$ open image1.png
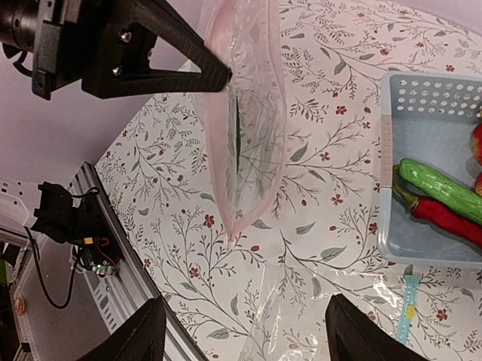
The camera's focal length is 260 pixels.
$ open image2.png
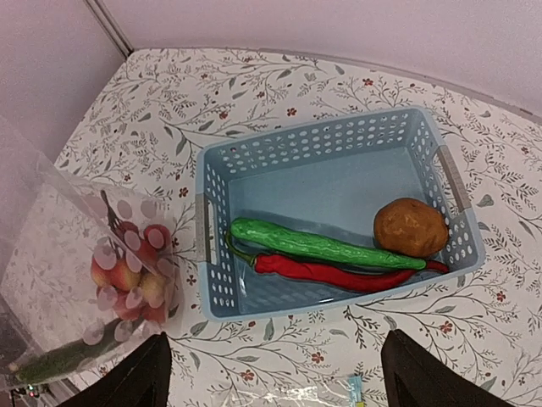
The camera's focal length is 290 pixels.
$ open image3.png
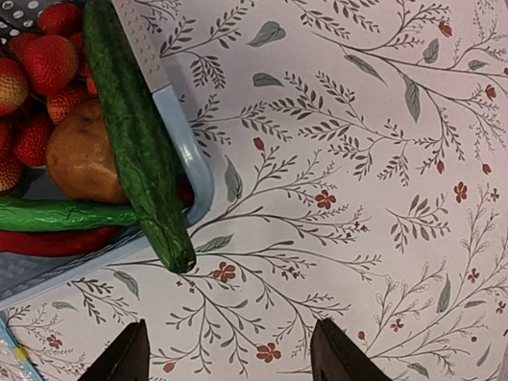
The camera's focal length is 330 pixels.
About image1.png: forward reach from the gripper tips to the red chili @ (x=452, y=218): 4.3in
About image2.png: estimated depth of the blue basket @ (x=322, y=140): 14.1in
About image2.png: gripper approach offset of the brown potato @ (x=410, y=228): 7.4in
